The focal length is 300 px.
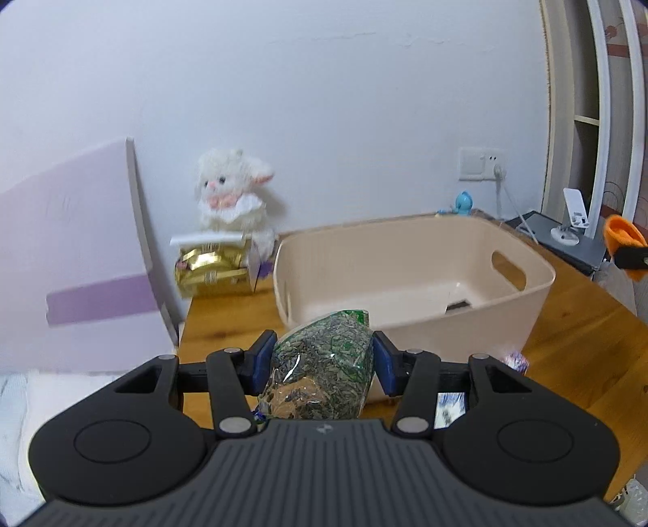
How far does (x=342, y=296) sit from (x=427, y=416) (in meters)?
0.378

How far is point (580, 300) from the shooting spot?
381 mm

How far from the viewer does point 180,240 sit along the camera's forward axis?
0.459m

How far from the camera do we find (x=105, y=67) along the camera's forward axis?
16.60 inches

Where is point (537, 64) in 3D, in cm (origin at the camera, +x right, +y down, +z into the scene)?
(65.3, -61.7, 59.9)

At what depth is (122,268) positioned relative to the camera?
0.550m

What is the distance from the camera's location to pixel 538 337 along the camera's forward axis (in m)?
0.335

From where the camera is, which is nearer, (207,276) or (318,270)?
(318,270)

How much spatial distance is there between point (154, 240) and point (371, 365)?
0.671 m

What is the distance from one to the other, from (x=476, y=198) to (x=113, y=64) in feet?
3.239

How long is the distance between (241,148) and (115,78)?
13.91 inches

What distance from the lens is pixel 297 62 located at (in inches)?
20.90

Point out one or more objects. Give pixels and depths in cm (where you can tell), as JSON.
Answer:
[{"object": "beige tub", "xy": [413, 279], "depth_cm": 44.6}, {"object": "orange cloth", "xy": [621, 239]}, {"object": "white plush lamb", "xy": [233, 194], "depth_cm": 53.2}, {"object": "clear bag", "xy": [324, 371]}, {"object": "gold tissue pack", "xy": [212, 269], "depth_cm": 47.4}, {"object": "wooden table", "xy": [227, 324], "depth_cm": 42.3}]

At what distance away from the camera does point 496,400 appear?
63mm

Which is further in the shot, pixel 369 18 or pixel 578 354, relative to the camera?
pixel 369 18

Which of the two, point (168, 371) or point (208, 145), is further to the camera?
point (208, 145)

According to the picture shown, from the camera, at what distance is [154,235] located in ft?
2.079

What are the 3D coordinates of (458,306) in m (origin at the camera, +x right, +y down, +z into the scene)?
(0.173, 0.054, 0.366)
